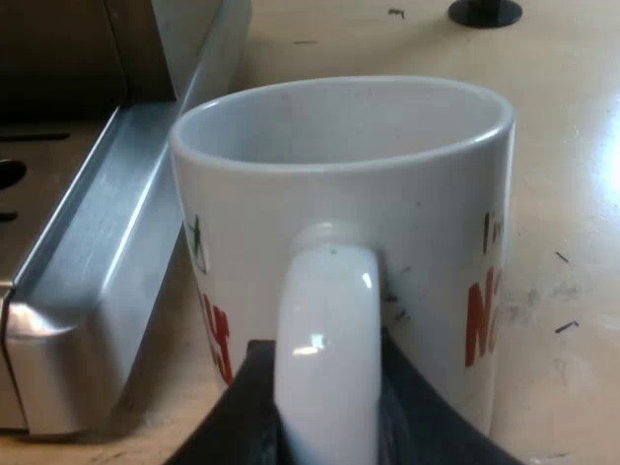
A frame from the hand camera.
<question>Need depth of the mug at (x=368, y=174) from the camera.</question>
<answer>12.6 centimeters</answer>
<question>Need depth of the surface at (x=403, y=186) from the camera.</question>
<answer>12.9 centimeters</answer>
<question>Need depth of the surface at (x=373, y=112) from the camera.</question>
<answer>18.5 centimeters</answer>
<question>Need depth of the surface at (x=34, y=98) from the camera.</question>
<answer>25.7 centimeters</answer>
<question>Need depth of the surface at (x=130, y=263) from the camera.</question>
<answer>19.7 centimeters</answer>
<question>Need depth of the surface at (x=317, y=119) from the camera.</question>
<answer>18.8 centimeters</answer>
